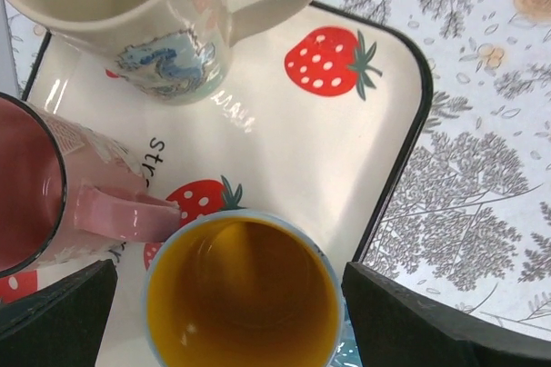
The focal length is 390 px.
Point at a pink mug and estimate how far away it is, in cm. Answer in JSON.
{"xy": [18, 188], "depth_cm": 25.0}
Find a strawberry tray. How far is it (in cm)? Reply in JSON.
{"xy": [289, 147], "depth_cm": 27.2}
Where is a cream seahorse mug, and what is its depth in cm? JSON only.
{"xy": [163, 41], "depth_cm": 16.9}
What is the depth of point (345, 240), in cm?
26.8
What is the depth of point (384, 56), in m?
0.258
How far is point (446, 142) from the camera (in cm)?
26.3
